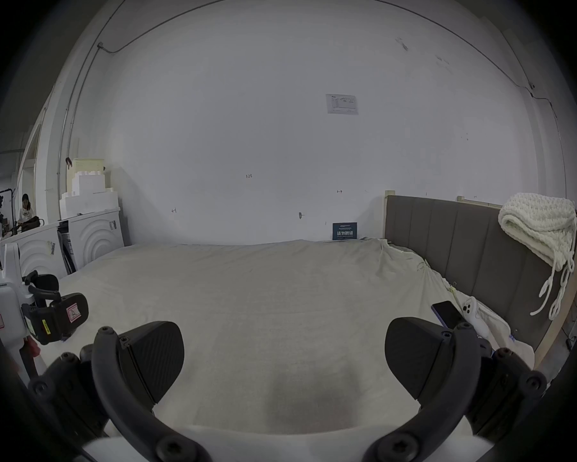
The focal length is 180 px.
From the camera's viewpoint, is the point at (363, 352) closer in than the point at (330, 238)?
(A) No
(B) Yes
(B)
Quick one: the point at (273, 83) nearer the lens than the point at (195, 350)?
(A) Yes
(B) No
(B)
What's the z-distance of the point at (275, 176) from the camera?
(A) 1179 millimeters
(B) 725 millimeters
(A)
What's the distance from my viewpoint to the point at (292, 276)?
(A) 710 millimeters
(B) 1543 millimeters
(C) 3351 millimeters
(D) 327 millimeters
(A)
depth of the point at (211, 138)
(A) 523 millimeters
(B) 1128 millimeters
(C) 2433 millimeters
(B)
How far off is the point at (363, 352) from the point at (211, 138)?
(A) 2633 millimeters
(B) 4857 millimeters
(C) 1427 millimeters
(C)
